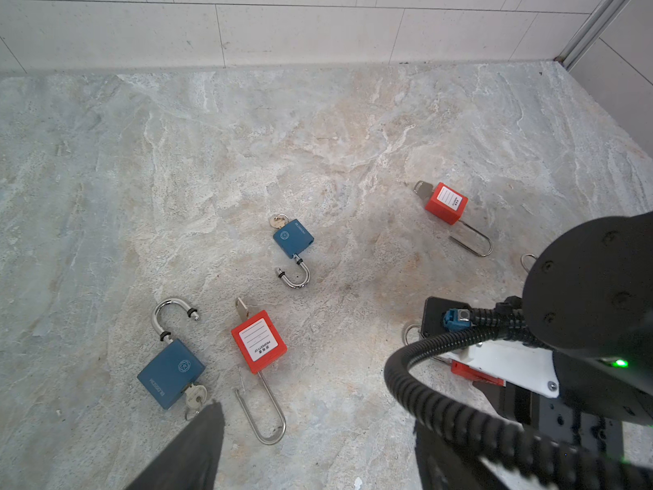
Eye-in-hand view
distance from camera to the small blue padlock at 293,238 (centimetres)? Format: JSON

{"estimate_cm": 33.0}

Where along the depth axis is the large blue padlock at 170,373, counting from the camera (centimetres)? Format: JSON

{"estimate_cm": 24.0}

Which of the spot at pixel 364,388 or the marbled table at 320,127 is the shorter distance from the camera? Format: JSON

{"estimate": "spot at pixel 364,388"}

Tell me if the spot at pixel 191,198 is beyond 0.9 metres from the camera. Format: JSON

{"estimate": false}

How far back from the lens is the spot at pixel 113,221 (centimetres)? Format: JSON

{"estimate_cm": 32.0}

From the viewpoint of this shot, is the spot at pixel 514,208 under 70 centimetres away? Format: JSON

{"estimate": true}

